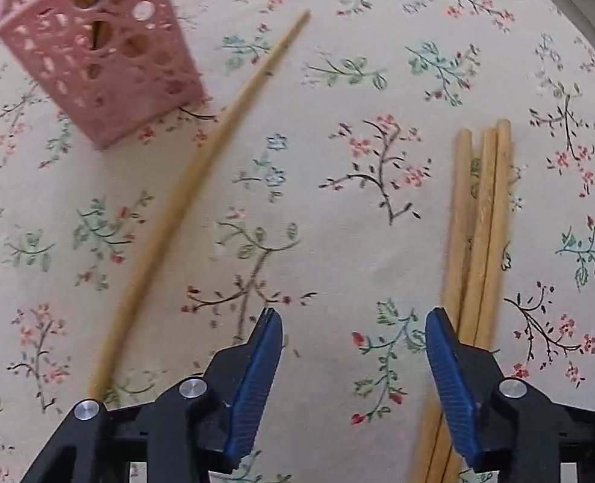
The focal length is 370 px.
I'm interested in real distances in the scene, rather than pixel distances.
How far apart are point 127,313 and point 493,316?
0.535 feet

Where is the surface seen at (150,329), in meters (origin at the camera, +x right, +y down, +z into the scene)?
(-0.066, 0.039, 0.154)

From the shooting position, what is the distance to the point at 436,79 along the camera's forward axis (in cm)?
17.7

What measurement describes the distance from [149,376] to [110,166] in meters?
0.11

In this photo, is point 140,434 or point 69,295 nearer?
point 140,434

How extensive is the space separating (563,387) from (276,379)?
5.28 inches

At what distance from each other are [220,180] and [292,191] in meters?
0.04

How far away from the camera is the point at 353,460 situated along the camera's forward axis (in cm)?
13.5

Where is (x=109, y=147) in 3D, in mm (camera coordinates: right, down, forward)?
(-104, -49, 179)

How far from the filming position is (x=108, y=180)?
17.4cm

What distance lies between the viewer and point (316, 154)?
169mm

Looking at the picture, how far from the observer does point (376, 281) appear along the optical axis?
0.15 meters

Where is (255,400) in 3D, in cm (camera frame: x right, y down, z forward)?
(-1.2, 3.9, 8.7)

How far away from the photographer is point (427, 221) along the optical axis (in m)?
0.16

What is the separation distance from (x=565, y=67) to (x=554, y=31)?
3.6 centimetres

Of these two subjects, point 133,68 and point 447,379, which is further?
point 133,68

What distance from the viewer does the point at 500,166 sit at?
15.7 centimetres

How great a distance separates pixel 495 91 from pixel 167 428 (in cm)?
21.2

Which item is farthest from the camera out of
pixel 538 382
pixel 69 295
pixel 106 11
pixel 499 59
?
pixel 499 59

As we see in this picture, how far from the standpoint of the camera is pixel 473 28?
0.613 ft

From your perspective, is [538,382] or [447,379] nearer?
[447,379]

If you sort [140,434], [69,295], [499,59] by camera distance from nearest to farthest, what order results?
[140,434]
[69,295]
[499,59]

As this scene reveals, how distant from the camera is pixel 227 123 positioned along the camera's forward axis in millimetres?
175
